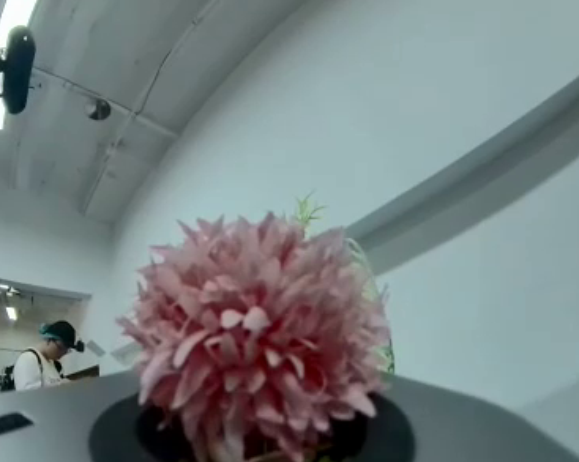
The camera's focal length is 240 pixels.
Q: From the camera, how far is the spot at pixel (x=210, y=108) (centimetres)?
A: About 164.2 centimetres.
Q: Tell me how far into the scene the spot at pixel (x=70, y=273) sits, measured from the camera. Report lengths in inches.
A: About 75.6 inches.
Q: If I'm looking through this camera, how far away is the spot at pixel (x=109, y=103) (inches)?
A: About 55.3 inches.
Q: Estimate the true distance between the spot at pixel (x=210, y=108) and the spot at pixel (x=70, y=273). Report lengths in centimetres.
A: About 225.5 centimetres.
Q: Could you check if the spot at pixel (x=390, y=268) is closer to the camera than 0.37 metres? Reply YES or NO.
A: NO.
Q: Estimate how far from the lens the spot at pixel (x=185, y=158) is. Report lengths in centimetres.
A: About 167.5 centimetres.
